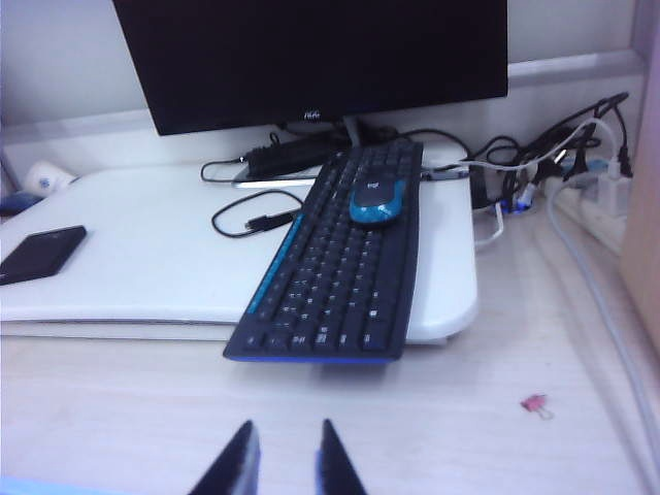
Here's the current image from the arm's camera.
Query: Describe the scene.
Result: A cluttered desk is seen from just behind a gripper, whose dark fingers show at the bottom. Several items rest on a white raised surface, with one jutting out over its front edge. Loose wires are bunched toward the back and right.
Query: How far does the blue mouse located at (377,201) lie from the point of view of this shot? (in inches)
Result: 18.8
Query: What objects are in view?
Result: Monitor, keyboard, mouse, cables, black flat object, pink clip
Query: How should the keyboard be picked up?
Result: Take the mouse off it first, then grip it by its overhanging end and keep it level as you lift.
